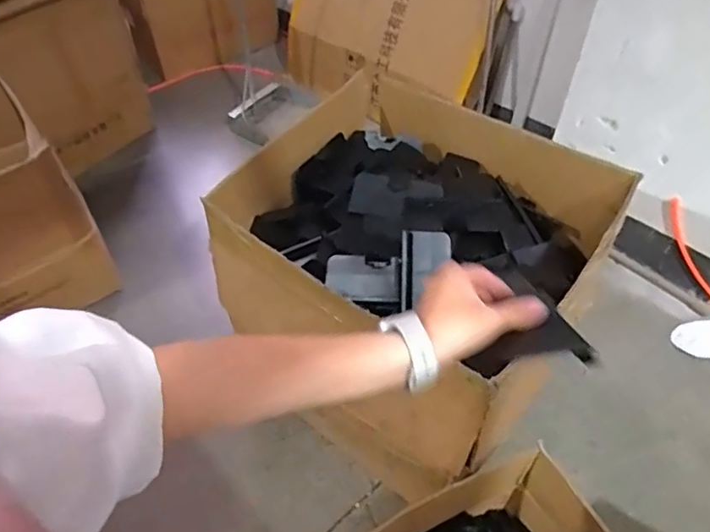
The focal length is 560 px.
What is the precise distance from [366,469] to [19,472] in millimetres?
1010

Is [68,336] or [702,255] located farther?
[702,255]

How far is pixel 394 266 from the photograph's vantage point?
2.882 ft

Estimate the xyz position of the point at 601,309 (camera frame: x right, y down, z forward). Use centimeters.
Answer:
(57.7, 10.3, 134.9)

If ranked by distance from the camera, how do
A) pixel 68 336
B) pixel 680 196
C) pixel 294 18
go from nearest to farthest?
pixel 68 336 < pixel 680 196 < pixel 294 18

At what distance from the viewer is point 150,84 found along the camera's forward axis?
2.011 meters

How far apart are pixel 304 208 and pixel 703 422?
0.959 metres

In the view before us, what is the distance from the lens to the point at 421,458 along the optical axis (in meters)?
0.902

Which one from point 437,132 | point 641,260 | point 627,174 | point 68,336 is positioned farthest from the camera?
point 641,260

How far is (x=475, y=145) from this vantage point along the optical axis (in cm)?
114.3

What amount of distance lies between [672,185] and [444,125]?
22.78 inches

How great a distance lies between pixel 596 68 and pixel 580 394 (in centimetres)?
72.4

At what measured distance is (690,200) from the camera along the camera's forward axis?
52.48 inches

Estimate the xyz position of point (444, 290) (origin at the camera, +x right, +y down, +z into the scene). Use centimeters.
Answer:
(7.6, 2.1, 48.6)

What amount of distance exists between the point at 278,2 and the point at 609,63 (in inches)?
49.49

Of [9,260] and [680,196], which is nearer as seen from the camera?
[9,260]

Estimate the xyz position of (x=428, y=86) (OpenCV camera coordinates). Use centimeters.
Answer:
(21.2, -52.2, 164.8)

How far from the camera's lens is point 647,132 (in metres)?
1.321

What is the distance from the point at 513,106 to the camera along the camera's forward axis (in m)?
1.714

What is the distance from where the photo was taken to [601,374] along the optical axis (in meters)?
1.269

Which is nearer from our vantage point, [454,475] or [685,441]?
[454,475]

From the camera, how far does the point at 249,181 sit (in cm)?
98.7

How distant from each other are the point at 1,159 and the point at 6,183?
1.501ft
